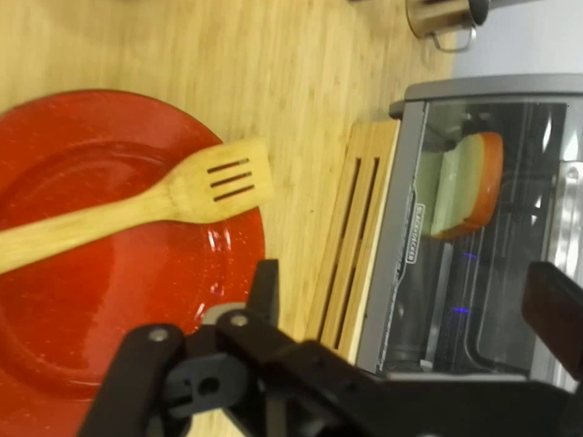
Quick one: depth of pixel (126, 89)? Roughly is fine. Roughly 36 cm.
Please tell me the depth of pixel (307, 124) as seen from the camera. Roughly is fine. Roughly 50 cm.
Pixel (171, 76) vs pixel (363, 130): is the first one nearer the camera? Yep.
